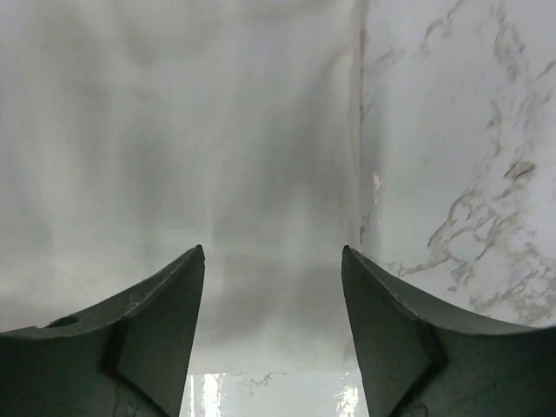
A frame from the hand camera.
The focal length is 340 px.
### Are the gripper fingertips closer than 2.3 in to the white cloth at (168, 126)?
no

